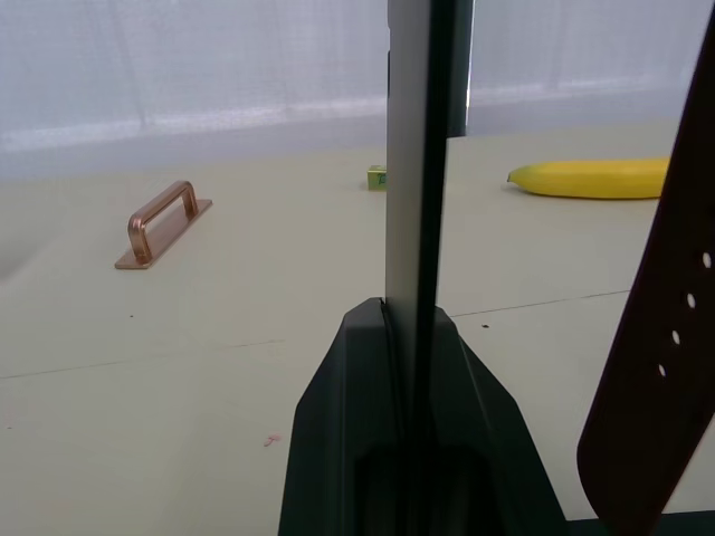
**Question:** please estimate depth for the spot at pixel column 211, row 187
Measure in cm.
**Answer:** Seen from the camera, the spot at pixel column 211, row 187 lies at a depth of 49.7cm.

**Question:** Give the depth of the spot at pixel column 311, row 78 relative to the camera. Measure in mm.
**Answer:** The spot at pixel column 311, row 78 appears at a camera distance of 698mm.

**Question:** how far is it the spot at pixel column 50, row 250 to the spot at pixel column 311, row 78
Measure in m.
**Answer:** The actual distance between the spot at pixel column 50, row 250 and the spot at pixel column 311, row 78 is close to 0.475m.

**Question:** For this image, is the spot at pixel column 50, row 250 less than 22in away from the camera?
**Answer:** yes

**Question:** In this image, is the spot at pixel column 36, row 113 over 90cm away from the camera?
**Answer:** no

